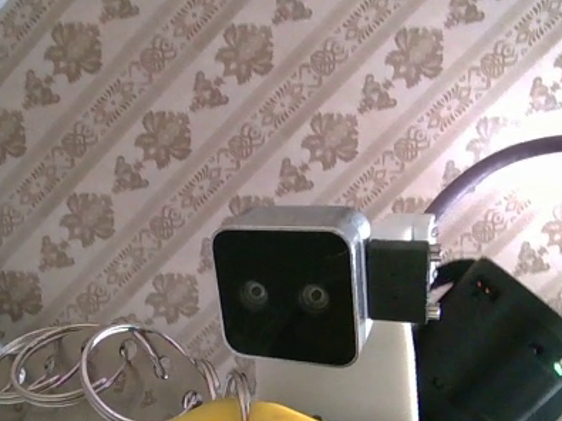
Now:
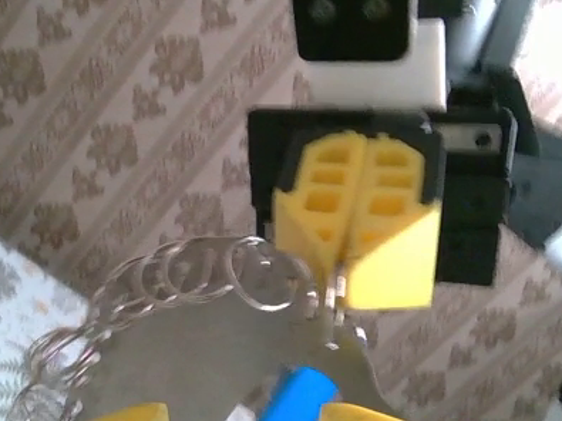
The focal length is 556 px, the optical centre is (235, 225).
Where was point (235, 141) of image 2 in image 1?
[216, 223]
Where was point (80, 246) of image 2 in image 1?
[41, 320]
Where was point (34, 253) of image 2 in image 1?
out of view
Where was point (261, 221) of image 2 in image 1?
moved
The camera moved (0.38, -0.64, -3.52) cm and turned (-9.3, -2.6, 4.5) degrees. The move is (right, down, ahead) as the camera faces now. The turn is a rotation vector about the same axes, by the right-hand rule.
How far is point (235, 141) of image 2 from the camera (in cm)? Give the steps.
Same point in image 1: (216, 223)
Lens distortion: small
With the camera's turn undone = (216, 223) rotated by (9.3, 2.6, -4.5) degrees = (237, 133)
Shift in y = 133 − 141 = -8 px, too small to triangulate
Estimated depth ≈ 69.7 cm
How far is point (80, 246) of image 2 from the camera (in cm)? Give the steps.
Same point in image 1: (41, 320)
Lens distortion: small
With the camera's turn undone = (41, 320) rotated by (9.3, 2.6, -4.5) degrees = (76, 242)
Shift in x = 76 − 80 = -4 px, too small to triangulate
Estimated depth ≈ 75.3 cm
